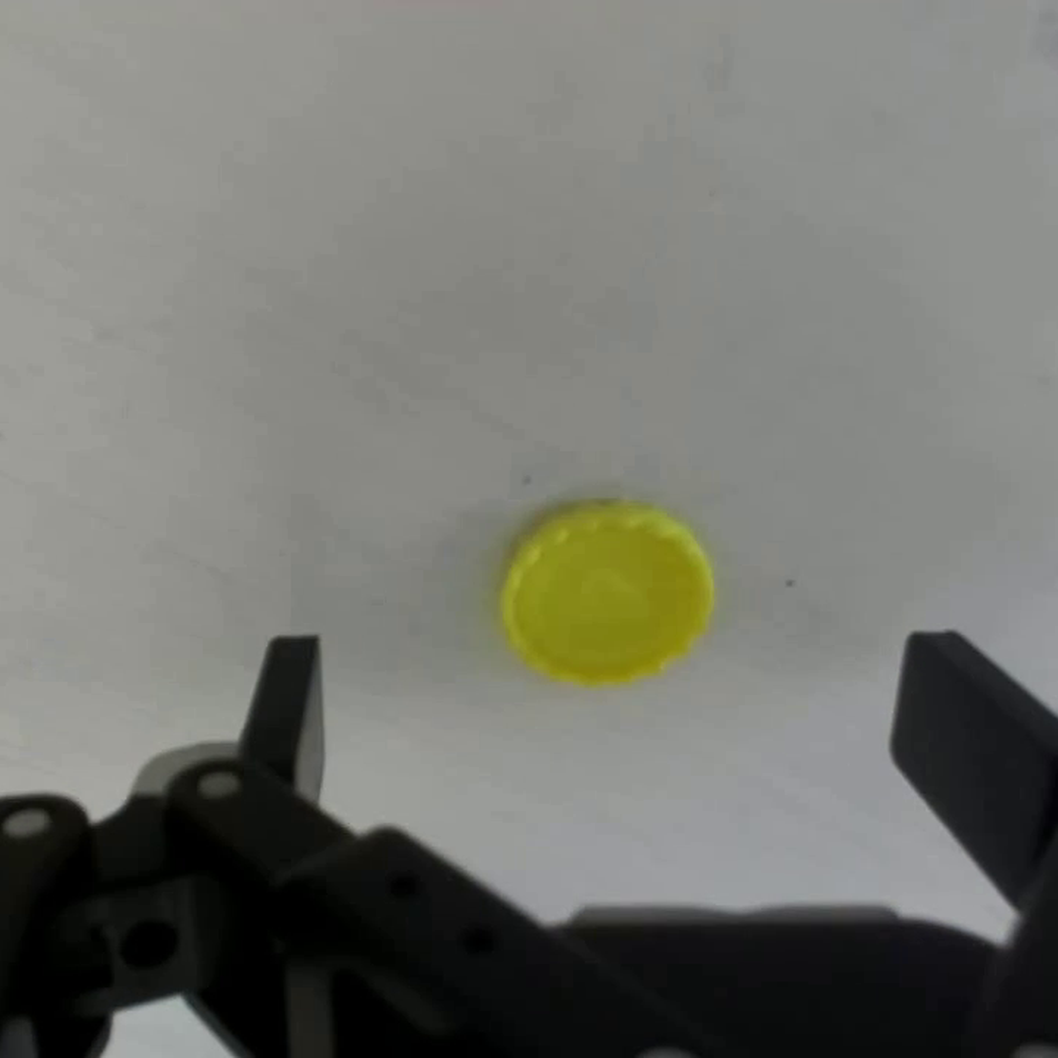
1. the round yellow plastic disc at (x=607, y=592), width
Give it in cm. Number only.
3.2
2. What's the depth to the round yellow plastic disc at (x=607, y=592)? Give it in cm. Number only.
16.1
